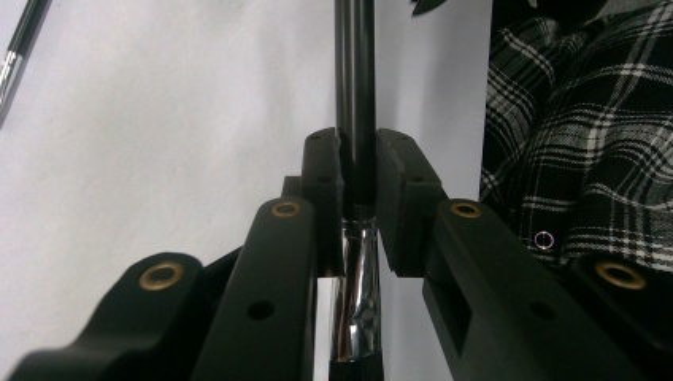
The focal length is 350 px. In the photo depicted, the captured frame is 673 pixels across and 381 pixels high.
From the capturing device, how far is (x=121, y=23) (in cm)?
17.3

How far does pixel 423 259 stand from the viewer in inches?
3.48

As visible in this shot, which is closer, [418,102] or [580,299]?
[580,299]

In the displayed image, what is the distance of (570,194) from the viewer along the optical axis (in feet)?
0.64

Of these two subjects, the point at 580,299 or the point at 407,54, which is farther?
the point at 407,54

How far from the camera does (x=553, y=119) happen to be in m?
0.21

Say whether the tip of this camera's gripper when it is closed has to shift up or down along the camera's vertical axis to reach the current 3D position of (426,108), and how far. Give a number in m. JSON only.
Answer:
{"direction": "up", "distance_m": 0.036}

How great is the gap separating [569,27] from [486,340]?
269 mm

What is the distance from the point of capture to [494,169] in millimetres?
218

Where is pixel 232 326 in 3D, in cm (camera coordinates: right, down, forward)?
(-1.5, 2.0, 5.0)

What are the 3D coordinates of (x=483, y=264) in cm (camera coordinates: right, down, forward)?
(2.7, 1.3, 6.3)

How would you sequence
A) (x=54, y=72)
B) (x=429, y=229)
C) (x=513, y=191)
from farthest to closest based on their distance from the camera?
(x=513, y=191), (x=54, y=72), (x=429, y=229)

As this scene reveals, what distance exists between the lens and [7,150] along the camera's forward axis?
0.16 meters

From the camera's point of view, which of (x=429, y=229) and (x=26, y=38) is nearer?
(x=429, y=229)

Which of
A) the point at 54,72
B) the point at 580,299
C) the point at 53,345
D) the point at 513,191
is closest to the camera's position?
the point at 580,299

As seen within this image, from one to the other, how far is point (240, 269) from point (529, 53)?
0.24 m

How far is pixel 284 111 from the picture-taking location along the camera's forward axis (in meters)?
0.17

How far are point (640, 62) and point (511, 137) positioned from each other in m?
0.07

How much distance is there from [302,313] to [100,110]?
0.535 feet

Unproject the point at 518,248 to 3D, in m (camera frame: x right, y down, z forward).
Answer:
(0.036, 0.011, 0.068)

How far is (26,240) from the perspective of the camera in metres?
0.15

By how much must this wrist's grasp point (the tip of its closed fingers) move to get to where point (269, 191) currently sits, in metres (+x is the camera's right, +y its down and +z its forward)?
(-0.035, 0.005, 0.049)

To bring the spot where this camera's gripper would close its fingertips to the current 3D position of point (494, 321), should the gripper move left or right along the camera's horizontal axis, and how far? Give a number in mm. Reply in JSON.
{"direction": "right", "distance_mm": 21}

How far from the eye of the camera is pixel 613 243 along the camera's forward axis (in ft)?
0.52

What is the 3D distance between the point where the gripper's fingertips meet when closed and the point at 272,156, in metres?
0.07

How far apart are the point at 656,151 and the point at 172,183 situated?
24.0 cm
